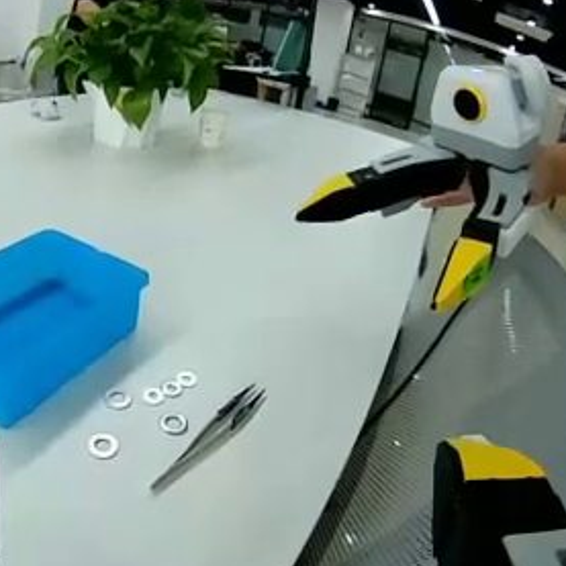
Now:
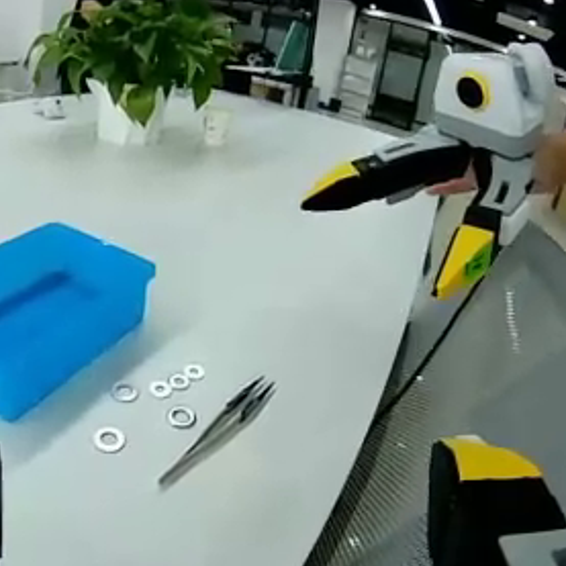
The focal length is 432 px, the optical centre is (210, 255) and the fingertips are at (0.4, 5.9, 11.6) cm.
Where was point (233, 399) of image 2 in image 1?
[225, 406]
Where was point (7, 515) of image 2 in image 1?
[2, 516]
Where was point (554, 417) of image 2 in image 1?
[543, 426]
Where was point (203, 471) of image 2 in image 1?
[195, 477]
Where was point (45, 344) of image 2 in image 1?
[40, 353]
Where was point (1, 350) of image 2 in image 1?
out of view
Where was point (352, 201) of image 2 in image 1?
[347, 212]
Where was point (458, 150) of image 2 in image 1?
[455, 162]
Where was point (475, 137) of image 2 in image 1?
[471, 150]
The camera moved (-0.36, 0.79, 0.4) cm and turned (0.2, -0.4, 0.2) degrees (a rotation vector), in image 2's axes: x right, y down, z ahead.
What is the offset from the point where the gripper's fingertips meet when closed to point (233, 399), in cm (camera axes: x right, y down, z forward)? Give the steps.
In image 1: (225, 406)
Lens distortion: small
With the camera's turn undone = (225, 406) rotated by (-0.2, 0.4, -0.2) degrees = (229, 408)
Parallax in y = 408 - 399 = 9 px, too small to triangulate
Depth by eye ≈ 29.0 cm
Right of the camera ≈ 1.6 cm
Down from the camera ≈ 10.1 cm
From the fingertips = (right, down, depth) - fingertips = (1.6, 10.1, 29.0) - (0.4, 5.9, 11.6) = (1.2, 4.2, 17.4) cm
Is that point where the fingertips would close? no
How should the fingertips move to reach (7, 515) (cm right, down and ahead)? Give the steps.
In image 1: (2, 516)
Lens distortion: too large to triangulate
Depth by eye ≈ 18.2 cm
Right of the camera ≈ -10.9 cm
Down from the camera ≈ 14.0 cm
From the fingertips = (right, down, depth) - fingertips = (-10.9, 14.0, 18.2) - (0.4, 5.9, 11.6) = (-11.3, 8.1, 6.6) cm
Is that point where the fingertips would close? no
